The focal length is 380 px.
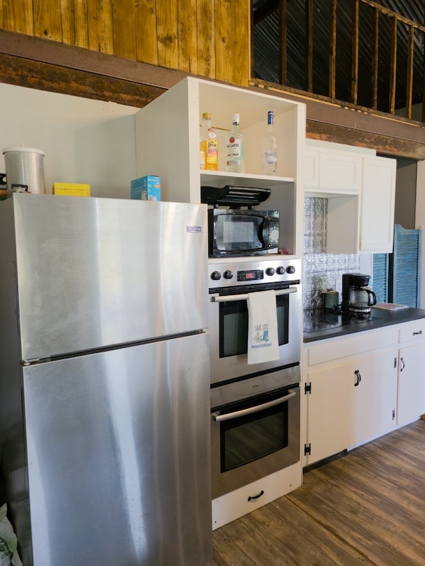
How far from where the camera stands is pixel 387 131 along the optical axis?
326cm

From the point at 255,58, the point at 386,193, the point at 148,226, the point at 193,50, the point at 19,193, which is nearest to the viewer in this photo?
the point at 19,193

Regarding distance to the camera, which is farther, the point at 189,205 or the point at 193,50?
the point at 193,50

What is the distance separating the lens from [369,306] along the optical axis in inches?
113

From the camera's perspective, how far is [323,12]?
3.98 metres

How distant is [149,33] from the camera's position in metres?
2.09

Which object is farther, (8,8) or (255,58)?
(255,58)

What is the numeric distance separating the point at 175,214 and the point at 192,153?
0.35 meters

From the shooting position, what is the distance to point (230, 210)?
186 centimetres

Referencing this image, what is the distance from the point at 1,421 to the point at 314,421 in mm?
1712

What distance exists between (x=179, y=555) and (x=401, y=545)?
109 cm

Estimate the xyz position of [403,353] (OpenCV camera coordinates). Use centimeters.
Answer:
(140, 51, 281)

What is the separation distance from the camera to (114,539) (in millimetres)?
1458

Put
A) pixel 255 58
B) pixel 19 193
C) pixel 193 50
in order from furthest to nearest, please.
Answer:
pixel 255 58 > pixel 193 50 > pixel 19 193

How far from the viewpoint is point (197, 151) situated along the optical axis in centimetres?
172

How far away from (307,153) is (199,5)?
109 cm

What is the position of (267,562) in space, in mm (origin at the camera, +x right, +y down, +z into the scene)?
(257, 1300, 1798)

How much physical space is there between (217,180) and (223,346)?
90cm

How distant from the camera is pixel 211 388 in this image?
1.88 meters

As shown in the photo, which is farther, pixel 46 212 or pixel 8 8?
pixel 8 8

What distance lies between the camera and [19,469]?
138 cm

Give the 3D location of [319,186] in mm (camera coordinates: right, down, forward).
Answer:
(729, -656, 2597)

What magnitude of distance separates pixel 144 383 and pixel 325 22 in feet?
14.6
